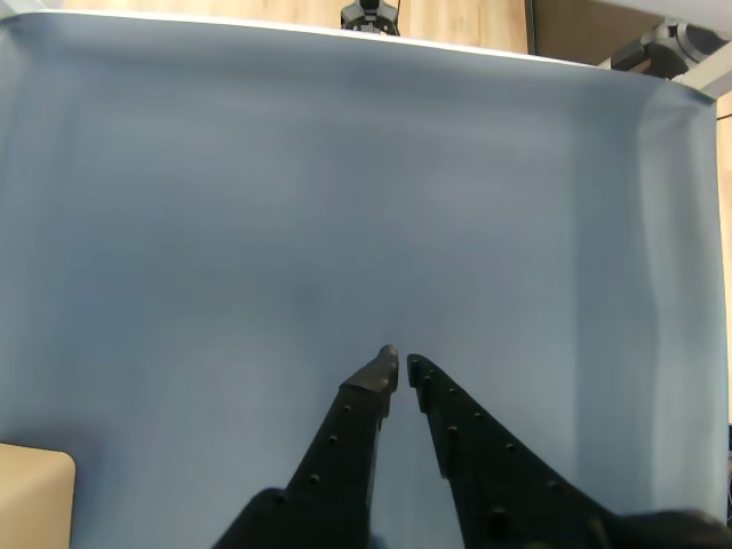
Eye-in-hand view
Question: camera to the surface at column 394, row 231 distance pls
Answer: 16.2 centimeters.

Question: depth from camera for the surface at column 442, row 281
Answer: Roughly 16.0 centimeters.

